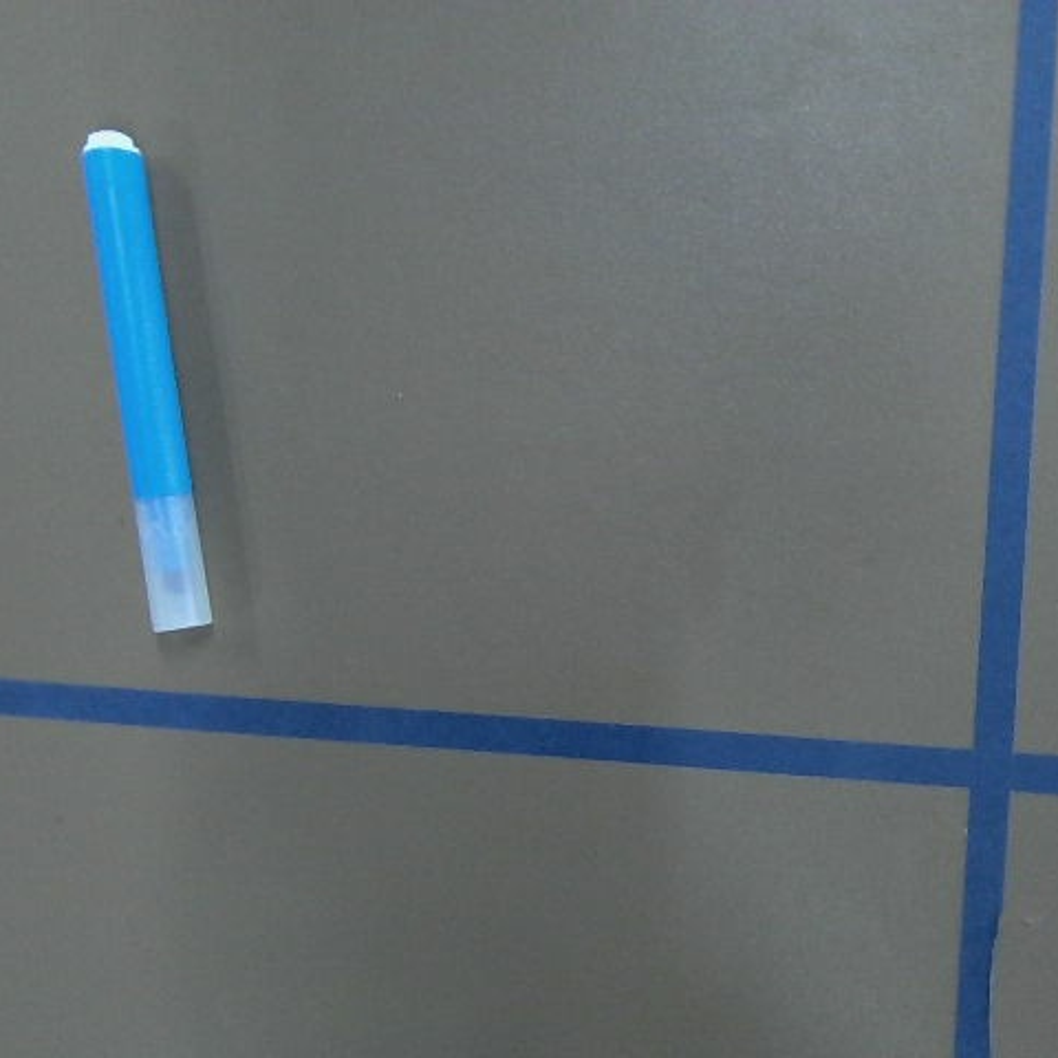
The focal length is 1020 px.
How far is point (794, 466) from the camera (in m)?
0.27
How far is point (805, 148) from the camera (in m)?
0.27
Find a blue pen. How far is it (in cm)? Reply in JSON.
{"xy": [115, 175], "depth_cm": 26.7}
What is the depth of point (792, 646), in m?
0.27
